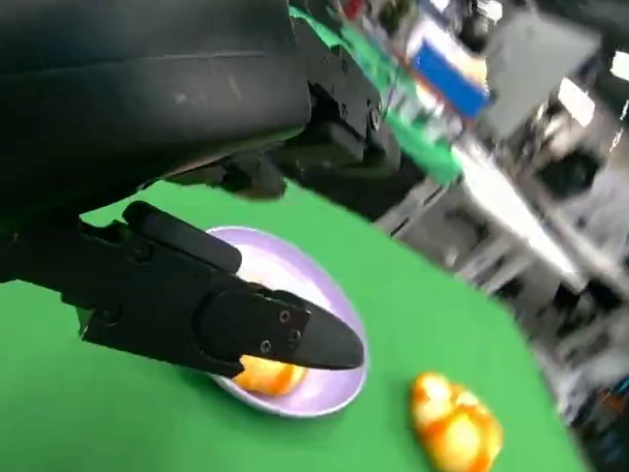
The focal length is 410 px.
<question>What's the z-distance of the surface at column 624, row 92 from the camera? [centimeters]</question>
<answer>437.8 cm</answer>
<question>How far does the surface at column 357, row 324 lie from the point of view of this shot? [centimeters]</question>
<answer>41.9 cm</answer>
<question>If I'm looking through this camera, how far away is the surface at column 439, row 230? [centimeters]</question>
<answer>309.8 cm</answer>
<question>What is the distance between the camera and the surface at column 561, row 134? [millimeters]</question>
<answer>4403 mm</answer>
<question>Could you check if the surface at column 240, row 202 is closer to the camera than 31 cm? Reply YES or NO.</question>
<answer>NO</answer>
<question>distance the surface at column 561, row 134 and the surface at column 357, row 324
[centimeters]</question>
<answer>493.9 cm</answer>
